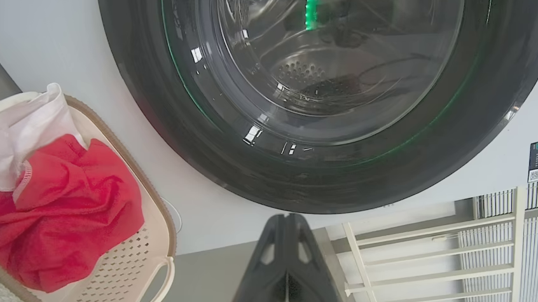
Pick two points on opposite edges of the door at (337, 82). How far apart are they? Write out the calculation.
Real size ≈ 47.5 cm
Endpoints: (125, 82), (536, 82)
Apparent size = 536 − 125 = 411 px
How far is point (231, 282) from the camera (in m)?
0.94
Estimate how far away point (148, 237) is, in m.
0.52
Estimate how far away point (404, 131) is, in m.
0.40
